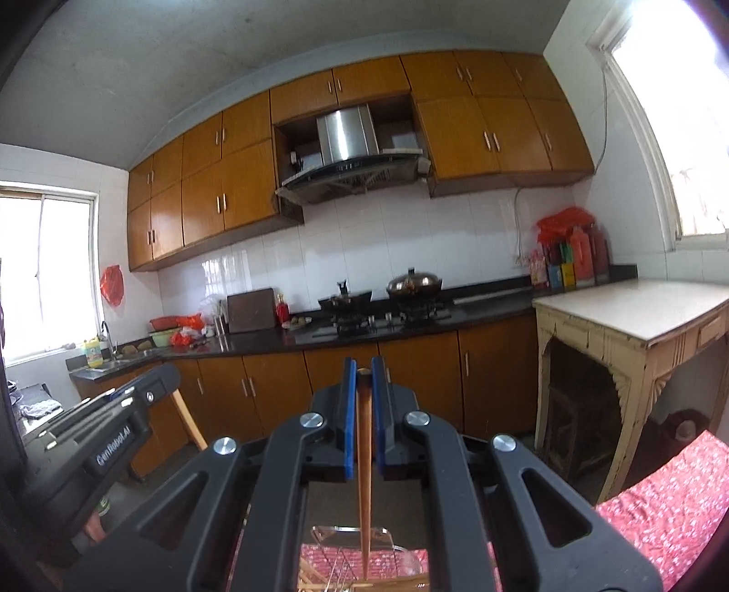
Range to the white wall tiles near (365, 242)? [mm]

1775 millimetres

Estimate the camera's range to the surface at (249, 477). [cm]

6.4 centimetres

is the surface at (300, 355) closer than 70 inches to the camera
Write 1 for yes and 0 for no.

1

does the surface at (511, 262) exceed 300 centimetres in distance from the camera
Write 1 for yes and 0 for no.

0

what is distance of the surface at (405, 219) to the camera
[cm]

172.3 centimetres

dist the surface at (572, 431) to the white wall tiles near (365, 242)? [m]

1.552 metres

